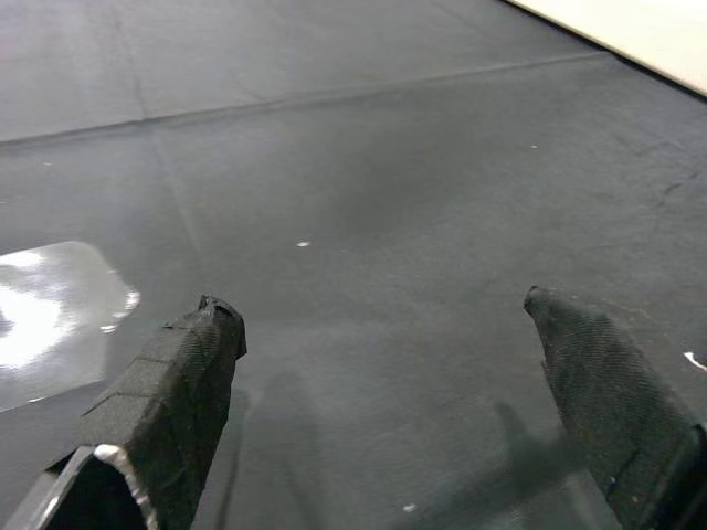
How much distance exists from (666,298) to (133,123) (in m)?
0.250

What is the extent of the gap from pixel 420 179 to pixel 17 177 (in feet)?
0.576

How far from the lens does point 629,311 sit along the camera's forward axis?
79 mm

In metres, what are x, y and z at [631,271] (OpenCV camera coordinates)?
(0.108, 0.001, 0.177)

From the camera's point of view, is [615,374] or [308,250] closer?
[615,374]

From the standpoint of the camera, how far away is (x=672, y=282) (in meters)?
0.174

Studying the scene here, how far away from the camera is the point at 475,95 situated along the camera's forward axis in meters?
0.264

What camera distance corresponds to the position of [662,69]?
29.7 cm

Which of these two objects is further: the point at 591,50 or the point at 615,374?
the point at 591,50

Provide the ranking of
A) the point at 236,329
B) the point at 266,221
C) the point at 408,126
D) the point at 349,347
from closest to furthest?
the point at 236,329
the point at 349,347
the point at 266,221
the point at 408,126

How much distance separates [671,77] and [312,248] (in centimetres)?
28.1

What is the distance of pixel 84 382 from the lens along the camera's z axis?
5.05 inches

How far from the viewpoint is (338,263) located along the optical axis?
16.8 cm

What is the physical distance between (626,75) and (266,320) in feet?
0.973

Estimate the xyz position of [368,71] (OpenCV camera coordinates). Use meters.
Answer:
(0.006, -0.122, 0.275)

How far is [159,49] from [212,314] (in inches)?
10.32

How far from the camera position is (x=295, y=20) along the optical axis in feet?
1.068

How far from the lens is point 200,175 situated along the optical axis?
0.199 m

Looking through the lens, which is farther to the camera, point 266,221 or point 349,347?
point 266,221

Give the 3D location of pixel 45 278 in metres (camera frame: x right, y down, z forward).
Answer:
(-0.109, 0.004, 0.155)

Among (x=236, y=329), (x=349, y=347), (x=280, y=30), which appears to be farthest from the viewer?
(x=280, y=30)

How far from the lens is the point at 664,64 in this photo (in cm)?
29.7

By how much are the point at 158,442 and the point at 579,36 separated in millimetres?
392
